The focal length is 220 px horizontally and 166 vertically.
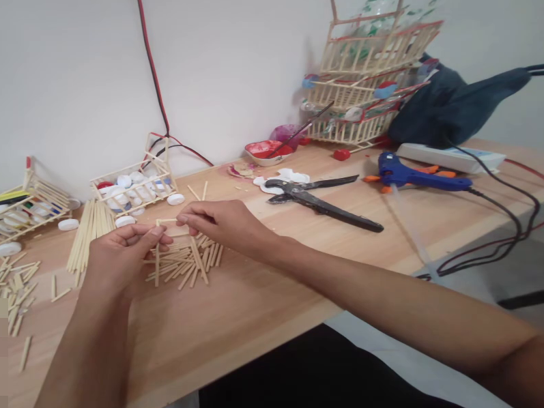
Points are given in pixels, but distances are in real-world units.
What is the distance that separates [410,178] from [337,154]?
0.142 metres

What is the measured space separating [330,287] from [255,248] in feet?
0.292

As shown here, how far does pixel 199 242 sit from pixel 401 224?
11.79 inches

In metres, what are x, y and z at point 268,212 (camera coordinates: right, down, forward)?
(-0.008, 0.019, 0.394)

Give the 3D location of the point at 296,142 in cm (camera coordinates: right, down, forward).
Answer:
(5.5, -19.7, 55.2)

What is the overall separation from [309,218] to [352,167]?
0.214 m

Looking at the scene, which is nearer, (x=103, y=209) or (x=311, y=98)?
(x=103, y=209)

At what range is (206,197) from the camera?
0.402 meters

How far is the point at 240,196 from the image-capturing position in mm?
416

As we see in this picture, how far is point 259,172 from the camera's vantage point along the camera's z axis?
1.582 ft

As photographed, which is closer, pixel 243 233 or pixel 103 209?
pixel 243 233

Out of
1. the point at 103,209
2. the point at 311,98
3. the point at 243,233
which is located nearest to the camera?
the point at 243,233

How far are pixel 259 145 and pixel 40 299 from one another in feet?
1.750

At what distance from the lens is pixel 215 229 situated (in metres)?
0.251

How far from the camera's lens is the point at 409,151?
53.0 cm

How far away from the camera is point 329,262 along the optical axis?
26.2 cm

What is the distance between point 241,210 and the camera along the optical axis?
0.856 feet

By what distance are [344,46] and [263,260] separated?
0.478 metres

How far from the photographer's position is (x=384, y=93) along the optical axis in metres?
0.395

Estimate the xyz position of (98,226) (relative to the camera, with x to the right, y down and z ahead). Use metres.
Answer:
(-0.297, 0.058, 0.314)

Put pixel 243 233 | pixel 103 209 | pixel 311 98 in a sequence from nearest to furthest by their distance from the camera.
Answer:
pixel 243 233 → pixel 103 209 → pixel 311 98

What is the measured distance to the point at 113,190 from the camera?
0.310 meters
